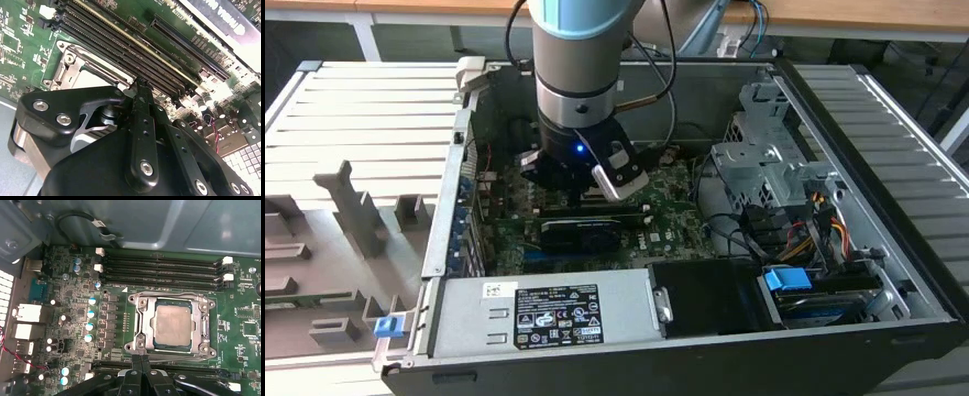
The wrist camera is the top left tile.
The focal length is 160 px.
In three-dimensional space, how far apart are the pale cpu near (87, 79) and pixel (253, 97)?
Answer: about 174 mm
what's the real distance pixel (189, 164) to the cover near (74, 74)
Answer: about 138 mm
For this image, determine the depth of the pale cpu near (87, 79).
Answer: about 170 mm
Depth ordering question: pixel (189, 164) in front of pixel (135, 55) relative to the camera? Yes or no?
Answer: yes
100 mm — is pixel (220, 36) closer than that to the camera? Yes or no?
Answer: yes
